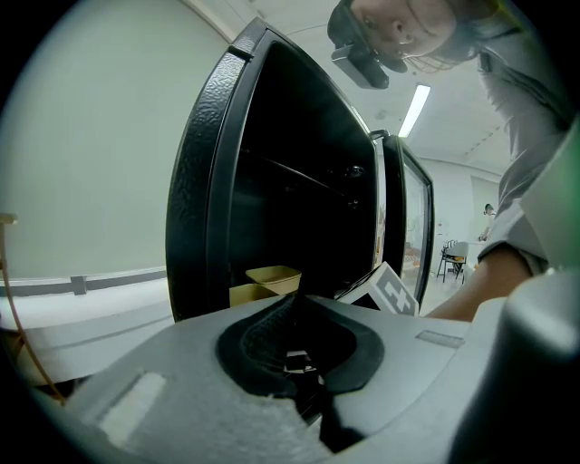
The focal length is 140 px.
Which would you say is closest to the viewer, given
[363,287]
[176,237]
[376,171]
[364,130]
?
[176,237]

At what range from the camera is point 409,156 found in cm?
28.4

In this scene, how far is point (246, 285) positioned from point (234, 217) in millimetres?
191

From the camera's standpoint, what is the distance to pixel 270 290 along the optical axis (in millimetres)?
310

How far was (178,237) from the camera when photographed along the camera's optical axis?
6.6cm

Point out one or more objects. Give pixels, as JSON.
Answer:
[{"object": "fridge door", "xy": [409, 227]}, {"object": "tall black fridge", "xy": [204, 191]}]

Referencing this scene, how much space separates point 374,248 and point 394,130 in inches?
125.10

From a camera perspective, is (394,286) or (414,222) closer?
(394,286)

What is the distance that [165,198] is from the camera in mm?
655

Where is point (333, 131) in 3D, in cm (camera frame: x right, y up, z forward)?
(8.7, 20.3, 24.0)

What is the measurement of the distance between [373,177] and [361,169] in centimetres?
3.7

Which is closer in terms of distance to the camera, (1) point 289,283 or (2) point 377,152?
(2) point 377,152

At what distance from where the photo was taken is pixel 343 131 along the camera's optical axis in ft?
0.781

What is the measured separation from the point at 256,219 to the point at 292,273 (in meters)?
0.211

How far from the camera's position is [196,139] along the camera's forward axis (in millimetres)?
65

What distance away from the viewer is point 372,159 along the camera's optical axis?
0.284 m

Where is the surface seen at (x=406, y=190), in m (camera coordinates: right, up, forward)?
(0.264, 0.091, 0.252)

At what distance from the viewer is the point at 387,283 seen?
9.9 cm
